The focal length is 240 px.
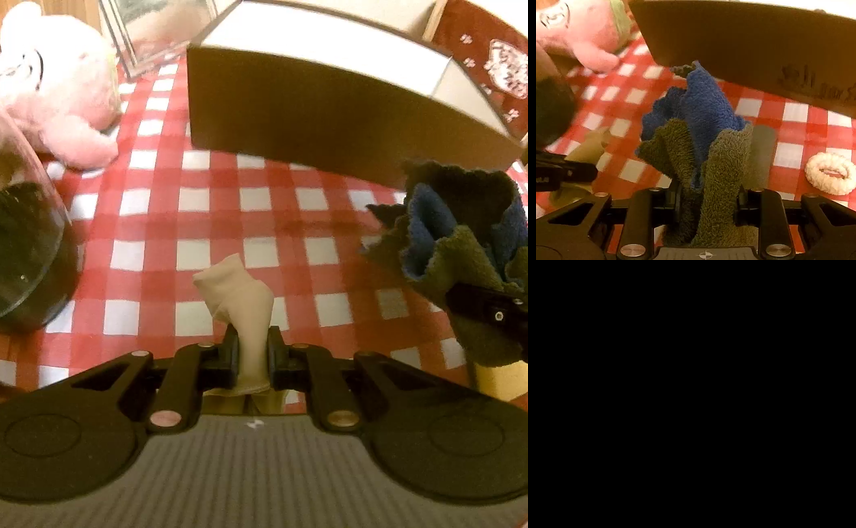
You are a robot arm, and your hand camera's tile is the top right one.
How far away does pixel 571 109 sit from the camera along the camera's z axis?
35.8 cm

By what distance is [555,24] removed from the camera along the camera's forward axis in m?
0.349

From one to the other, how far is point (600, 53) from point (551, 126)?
15.6 centimetres

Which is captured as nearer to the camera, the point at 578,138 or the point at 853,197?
the point at 853,197

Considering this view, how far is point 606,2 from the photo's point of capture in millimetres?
376

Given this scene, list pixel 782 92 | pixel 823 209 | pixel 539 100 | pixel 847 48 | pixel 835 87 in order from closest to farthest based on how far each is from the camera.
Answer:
pixel 823 209 → pixel 847 48 → pixel 835 87 → pixel 782 92 → pixel 539 100

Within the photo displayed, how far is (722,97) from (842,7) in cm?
38.5

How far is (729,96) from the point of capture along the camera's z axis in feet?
0.996

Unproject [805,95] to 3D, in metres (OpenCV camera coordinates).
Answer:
(0.121, -0.038, 0.253)

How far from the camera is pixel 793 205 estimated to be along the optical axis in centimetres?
9.0

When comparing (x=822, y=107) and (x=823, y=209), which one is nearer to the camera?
(x=823, y=209)

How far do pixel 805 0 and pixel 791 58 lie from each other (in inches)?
9.82

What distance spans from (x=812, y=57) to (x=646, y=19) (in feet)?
0.727

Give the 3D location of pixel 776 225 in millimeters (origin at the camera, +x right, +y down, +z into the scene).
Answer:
(25, 30, 70)

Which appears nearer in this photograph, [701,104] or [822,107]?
[701,104]

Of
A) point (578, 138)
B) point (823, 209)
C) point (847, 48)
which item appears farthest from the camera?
point (578, 138)

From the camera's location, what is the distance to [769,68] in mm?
255

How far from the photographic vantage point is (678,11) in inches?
10.46

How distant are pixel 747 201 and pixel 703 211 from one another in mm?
20

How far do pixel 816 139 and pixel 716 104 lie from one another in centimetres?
16.5

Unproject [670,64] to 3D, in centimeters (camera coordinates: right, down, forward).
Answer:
(-3.9, -9.9, 36.7)

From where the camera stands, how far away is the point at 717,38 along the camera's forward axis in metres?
0.266

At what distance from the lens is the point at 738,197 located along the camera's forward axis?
10.2cm
